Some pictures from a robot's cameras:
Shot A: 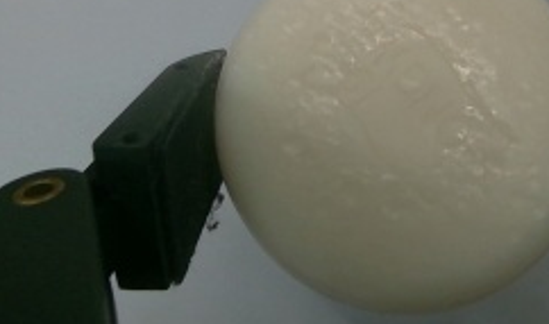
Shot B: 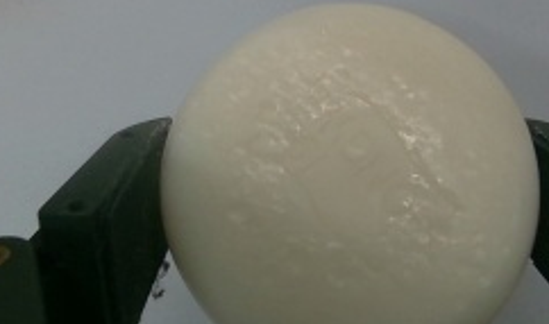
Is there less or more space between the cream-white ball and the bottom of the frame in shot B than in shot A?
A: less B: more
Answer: A
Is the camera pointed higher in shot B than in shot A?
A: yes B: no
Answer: A
